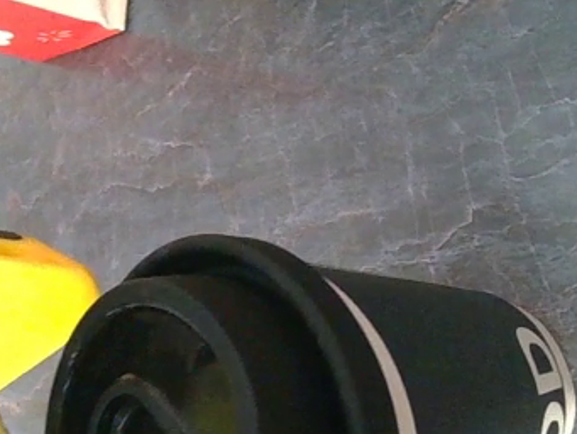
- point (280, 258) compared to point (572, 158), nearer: point (280, 258)
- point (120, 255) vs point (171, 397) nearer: point (171, 397)
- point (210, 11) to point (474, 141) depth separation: 105mm
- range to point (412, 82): 233mm
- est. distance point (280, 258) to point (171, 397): 32mm
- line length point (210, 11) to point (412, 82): 126mm
